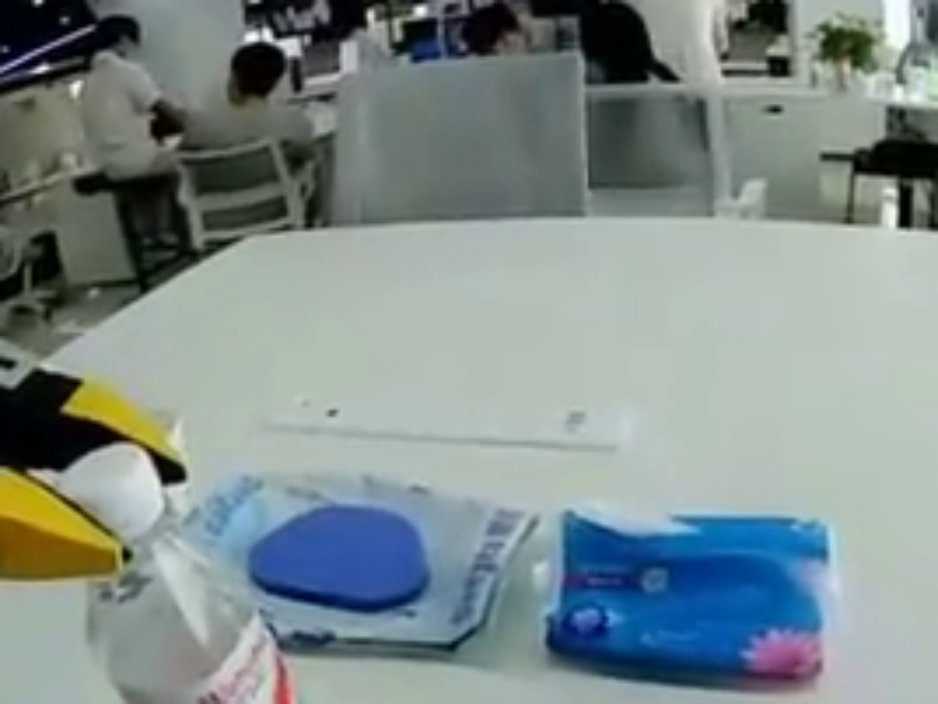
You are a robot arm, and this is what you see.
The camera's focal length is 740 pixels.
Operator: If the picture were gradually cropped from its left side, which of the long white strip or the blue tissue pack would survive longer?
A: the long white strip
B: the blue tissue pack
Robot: B
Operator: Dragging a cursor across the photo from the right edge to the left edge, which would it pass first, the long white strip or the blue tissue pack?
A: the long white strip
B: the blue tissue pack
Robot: B
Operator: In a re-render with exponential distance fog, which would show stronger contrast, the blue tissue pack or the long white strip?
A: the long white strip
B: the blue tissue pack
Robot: B
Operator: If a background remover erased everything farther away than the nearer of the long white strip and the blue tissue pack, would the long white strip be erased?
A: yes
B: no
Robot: A
